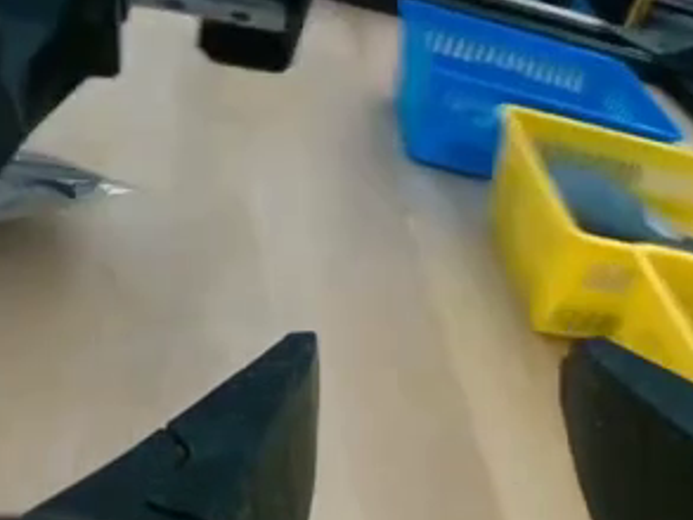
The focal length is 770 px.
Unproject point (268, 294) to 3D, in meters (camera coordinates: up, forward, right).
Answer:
(-0.014, 0.315, -0.032)

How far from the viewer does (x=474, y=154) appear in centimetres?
44.6

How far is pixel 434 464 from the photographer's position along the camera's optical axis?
0.886ft

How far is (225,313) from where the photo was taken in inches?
11.74

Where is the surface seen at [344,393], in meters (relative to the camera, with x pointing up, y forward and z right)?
(-0.049, 0.284, -0.001)

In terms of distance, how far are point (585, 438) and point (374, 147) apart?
37.2cm

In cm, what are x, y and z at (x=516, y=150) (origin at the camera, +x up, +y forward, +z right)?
(5.4, 37.3, 8.4)

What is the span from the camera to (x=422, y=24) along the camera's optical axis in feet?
1.606

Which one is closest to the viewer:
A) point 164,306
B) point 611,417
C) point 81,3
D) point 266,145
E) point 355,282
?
point 611,417

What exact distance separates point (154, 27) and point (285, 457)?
484 millimetres

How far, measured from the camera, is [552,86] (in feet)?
1.729

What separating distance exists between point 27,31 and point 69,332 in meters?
0.105

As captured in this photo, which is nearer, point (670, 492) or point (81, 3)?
point (670, 492)

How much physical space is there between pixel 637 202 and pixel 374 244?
14.0cm

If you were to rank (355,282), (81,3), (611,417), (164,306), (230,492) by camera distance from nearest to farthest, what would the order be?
(230,492) → (611,417) → (81,3) → (164,306) → (355,282)

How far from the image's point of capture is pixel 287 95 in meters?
0.484

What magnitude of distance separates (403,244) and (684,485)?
30.6cm

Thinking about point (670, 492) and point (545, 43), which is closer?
point (670, 492)

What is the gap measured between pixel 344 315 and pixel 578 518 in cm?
11.7

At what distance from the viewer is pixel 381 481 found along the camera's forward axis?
0.845ft

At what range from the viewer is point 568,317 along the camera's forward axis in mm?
337

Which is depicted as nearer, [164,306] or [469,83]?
[164,306]

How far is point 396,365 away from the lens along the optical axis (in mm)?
305
